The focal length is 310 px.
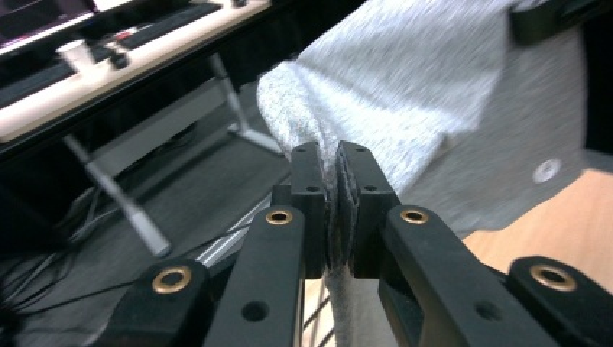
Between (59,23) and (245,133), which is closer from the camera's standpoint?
(59,23)

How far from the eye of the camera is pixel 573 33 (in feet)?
0.543

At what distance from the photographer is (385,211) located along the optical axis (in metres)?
0.084

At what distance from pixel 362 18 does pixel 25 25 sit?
1400 mm

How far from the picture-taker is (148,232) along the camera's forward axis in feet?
4.779

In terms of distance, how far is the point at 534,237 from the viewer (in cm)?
40.7

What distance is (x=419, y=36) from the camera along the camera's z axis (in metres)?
0.169

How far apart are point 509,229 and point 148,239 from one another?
4.711 ft

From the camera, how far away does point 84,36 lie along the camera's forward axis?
1209mm

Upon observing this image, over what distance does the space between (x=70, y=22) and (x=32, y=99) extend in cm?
38.6

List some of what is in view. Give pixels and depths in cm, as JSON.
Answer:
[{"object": "grey fabric", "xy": [434, 87], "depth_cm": 17.4}]

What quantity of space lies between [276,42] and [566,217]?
226.0cm

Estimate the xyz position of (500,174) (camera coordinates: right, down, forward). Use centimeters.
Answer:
(11.7, 0.0, 18.8)

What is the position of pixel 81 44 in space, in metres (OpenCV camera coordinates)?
(-0.711, -0.410, 0.983)

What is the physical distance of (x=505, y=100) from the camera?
171 millimetres

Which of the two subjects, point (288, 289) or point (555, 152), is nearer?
point (288, 289)

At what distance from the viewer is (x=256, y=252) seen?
65 mm

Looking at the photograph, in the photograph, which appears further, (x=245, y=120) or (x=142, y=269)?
(x=245, y=120)
